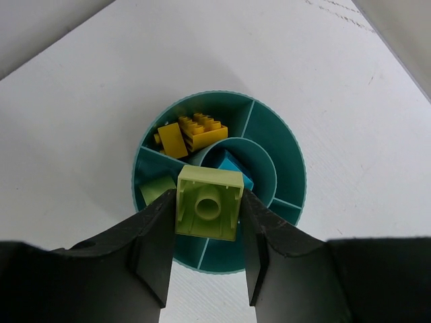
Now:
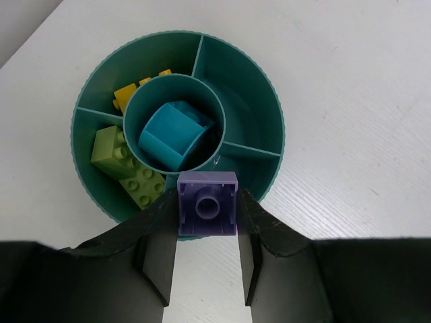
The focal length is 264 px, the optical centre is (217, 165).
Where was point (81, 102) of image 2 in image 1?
[144, 142]
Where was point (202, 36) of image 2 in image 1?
[253, 100]
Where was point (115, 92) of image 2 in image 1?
[159, 128]
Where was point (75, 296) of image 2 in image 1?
on the gripper
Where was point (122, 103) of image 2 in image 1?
[165, 141]
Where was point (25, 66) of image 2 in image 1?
[44, 72]
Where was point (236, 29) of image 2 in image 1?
[252, 79]
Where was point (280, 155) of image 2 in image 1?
[301, 208]
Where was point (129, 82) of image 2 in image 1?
[172, 120]
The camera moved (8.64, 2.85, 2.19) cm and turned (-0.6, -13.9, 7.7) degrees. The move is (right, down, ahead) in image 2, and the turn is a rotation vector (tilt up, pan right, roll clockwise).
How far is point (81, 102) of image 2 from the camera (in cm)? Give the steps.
Same point in image 1: (144, 142)
Lens distortion: small
Without the rotation = (144, 142) rotated by (0.6, 13.9, -7.7) degrees = (207, 146)
Shift in x = 207 - 81 = 126 px
Pixels from centre = 207 - 217 = -10 px
Depth = (focal length * move right - pixels from centre * move ahead) / shift = (264 * 8.64 - (-10) * 2.19) / 126 = (2280.96 - (-21.9)) / 126 = 2302.86 / 126 = 18.3 cm
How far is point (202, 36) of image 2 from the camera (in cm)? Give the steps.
Same point in image 1: (253, 100)
Lens distortion: small
Without the rotation = (253, 100) rotated by (0.6, 13.9, -7.7) degrees = (312, 84)
Shift in x = 312 - 202 = 110 px
Pixels from centre = 312 - 217 = 95 px
Depth = (focal length * move right - pixels from centre * move ahead) / shift = (264 * 8.64 - 95 * 2.19) / 110 = (2280.96 - 208.05) / 110 = 2072.91 / 110 = 18.8 cm
